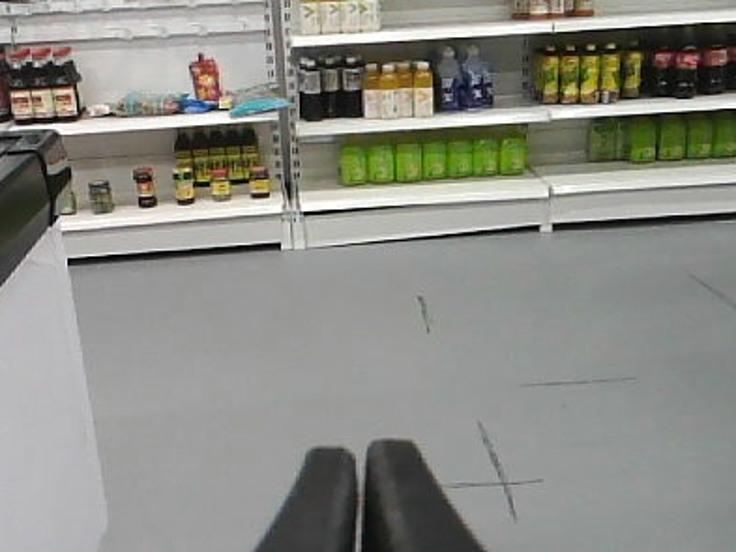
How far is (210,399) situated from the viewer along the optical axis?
220.1 cm

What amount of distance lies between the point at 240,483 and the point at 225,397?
1.285 feet

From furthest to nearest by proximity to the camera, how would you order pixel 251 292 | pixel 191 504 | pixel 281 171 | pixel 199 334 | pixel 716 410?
1. pixel 281 171
2. pixel 251 292
3. pixel 199 334
4. pixel 716 410
5. pixel 191 504

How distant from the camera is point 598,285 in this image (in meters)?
2.82

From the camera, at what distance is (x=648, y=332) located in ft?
8.15

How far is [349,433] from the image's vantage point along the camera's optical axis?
2.01 meters

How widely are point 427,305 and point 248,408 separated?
2.499 feet

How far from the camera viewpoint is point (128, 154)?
3.44m

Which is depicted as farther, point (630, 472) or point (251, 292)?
point (251, 292)

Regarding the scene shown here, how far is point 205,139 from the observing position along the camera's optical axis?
3402mm

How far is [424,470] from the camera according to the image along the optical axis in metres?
0.10

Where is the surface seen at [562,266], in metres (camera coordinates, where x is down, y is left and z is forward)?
(-0.029, -0.626, 2.992)

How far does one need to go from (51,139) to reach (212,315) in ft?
5.59

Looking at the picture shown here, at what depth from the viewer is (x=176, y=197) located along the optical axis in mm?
3277

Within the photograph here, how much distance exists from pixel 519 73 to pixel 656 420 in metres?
1.84

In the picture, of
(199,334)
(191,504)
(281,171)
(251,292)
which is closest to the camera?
(191,504)

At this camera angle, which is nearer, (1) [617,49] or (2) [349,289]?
(2) [349,289]

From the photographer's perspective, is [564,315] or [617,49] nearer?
[564,315]

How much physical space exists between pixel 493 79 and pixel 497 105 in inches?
6.44

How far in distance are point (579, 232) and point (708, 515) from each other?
1703 mm

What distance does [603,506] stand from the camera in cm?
174.9

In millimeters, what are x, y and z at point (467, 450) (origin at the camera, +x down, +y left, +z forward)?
(368, -208, 1952)

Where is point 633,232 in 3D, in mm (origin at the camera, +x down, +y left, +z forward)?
(-151, -936, 3281)
